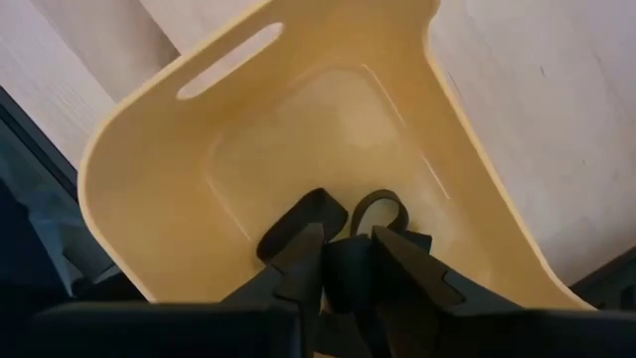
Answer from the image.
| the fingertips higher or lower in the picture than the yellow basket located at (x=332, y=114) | lower |
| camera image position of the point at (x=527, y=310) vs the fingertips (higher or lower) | lower |
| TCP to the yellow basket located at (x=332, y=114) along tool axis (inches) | 3.5 |
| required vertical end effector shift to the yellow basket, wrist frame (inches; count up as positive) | 1.0 |
